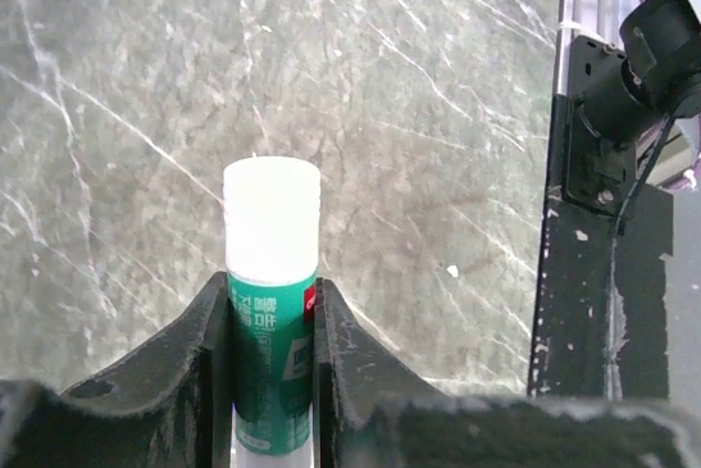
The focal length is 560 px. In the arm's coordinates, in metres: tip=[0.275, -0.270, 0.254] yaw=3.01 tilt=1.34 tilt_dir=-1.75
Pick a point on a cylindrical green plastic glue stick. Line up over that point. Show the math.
Cylindrical green plastic glue stick: at (271, 183)
Where the gripper would land: (279, 287)
Gap right in the picture ≈ -0.009 m
Gap up in the picture ≈ 0.006 m
Picture right, in the arm's axes = (cos(yaw), sin(yaw)) = (cos(3.01), sin(3.01)) = (-0.991, 0.131)
Picture up, in the arm's axes = (-sin(yaw), cos(yaw)) = (-0.131, -0.991)
Move = gap right × picture right + gap up × picture up = -0.009 × (-0.991, 0.131) + 0.006 × (-0.131, -0.991) = (0.008, -0.007) m
Target = tip + move = (0.275, -0.270) + (0.008, -0.007) = (0.283, -0.277) m
Length of the move = √(0.008² + (-0.007)²) = 0.011 m
Already lined up (within 0.02 m)? 0.011 < 0.02, so yes
